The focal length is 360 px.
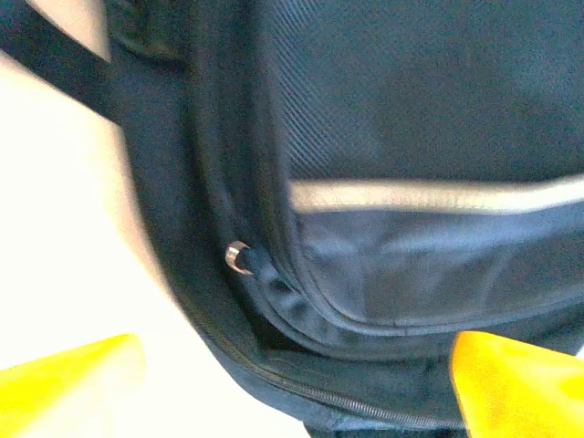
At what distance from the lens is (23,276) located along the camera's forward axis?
0.17 metres

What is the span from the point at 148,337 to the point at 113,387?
0.12 meters

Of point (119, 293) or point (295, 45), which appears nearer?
point (295, 45)

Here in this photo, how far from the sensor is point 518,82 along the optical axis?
16.9 cm

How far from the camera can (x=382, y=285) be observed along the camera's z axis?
149 millimetres

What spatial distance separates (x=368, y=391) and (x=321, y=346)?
0.03m

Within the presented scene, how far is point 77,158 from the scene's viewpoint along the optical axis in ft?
0.56

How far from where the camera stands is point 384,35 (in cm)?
14.8

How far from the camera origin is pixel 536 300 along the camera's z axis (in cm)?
17.3

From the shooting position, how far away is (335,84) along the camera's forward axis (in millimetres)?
141

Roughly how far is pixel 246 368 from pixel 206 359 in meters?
0.05

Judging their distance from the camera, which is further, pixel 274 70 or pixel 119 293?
pixel 119 293

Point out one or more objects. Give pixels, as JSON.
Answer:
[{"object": "metal zipper ring", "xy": [239, 258]}]

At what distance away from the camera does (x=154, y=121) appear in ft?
0.49

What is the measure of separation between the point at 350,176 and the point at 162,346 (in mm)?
134

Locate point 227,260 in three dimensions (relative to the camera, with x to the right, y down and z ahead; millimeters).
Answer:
(-27, 18, 151)

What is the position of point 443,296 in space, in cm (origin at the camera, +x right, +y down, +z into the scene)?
(6.6, 3.4, 15.8)
